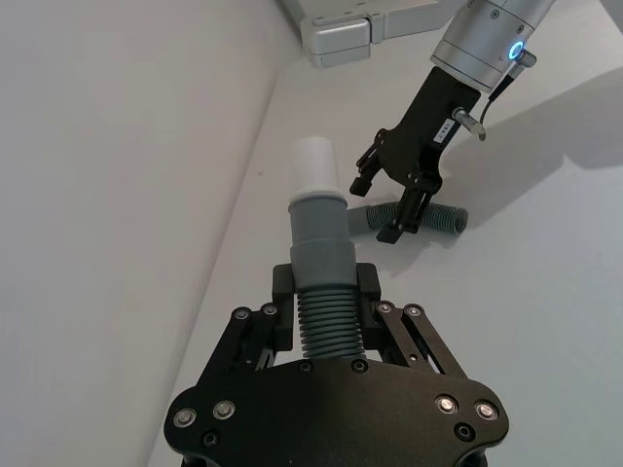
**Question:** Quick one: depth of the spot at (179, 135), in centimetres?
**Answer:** Looks like 50.9 centimetres.

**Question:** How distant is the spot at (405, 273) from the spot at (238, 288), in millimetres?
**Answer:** They're about 200 millimetres apart.

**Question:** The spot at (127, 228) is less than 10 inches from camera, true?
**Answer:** no

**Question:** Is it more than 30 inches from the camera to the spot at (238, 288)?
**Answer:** no

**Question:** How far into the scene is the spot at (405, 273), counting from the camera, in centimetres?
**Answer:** Somewhere near 35.4 centimetres.

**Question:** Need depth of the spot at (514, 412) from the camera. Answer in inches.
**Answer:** I'd say 9.8 inches.

